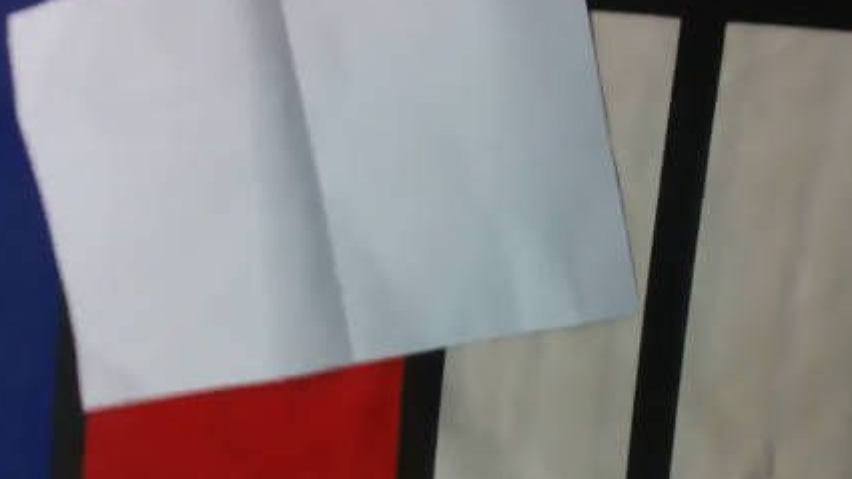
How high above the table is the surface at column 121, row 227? 0 millimetres
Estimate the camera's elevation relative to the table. 413 millimetres
